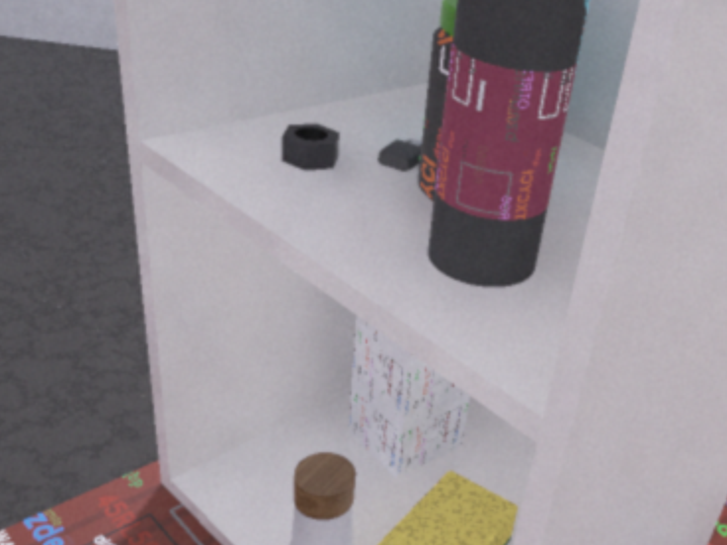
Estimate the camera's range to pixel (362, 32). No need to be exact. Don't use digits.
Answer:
Six hundred thirty-three millimetres.
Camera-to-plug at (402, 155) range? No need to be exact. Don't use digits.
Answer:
Five hundred forty-nine millimetres.
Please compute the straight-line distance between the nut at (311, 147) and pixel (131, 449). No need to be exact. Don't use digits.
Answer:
One thousand three hundred twenty millimetres.
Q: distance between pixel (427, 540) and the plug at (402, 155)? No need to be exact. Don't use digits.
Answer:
Two hundred seventy-seven millimetres.
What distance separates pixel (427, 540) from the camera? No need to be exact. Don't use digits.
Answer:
Six hundred twelve millimetres.
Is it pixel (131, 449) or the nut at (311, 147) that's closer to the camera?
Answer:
The nut at (311, 147).
